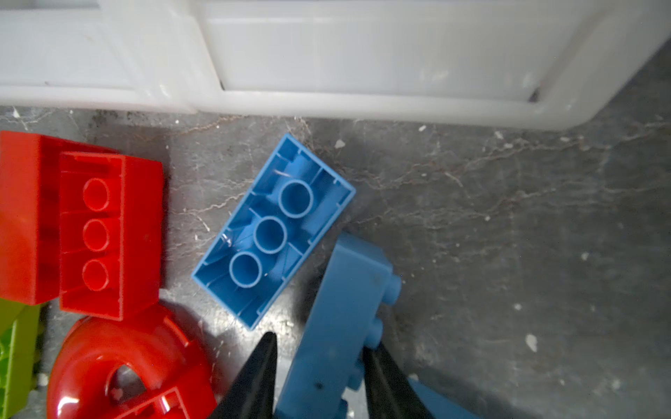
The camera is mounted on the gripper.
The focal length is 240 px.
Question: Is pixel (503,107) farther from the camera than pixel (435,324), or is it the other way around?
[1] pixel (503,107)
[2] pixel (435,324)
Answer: 2

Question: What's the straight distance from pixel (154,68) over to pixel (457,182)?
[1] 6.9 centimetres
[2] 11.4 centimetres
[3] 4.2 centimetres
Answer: 2

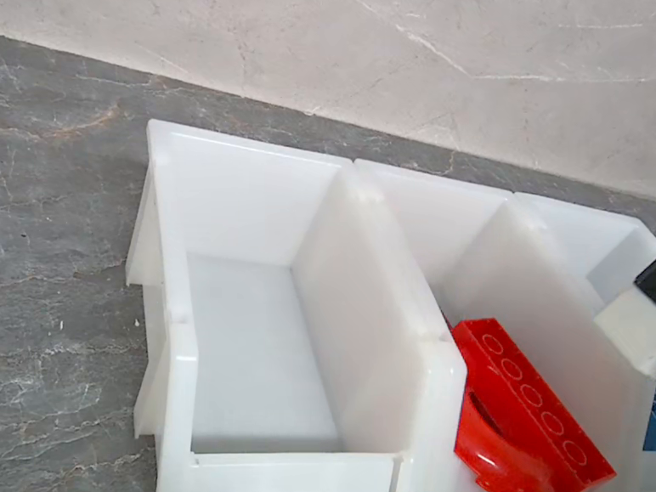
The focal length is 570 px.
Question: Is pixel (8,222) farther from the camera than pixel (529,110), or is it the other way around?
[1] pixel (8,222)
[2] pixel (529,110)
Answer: 2

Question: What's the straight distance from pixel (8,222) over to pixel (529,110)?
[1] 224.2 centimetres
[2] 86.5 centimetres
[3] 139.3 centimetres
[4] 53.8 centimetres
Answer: 4

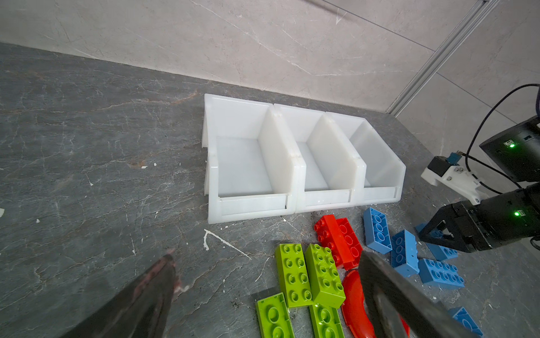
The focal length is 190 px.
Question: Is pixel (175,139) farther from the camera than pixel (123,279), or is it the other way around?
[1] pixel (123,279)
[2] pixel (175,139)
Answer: 2

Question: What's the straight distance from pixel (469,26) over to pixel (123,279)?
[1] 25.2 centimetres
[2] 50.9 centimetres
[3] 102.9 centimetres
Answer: 3

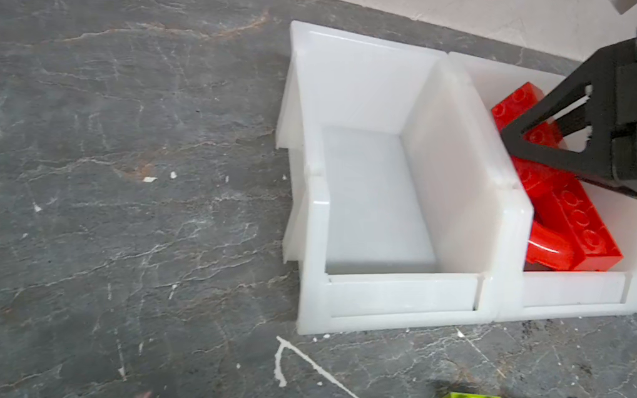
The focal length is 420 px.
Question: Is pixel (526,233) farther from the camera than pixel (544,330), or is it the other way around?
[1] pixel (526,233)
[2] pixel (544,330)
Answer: 2

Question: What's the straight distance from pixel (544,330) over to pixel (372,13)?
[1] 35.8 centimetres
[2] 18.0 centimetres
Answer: 1

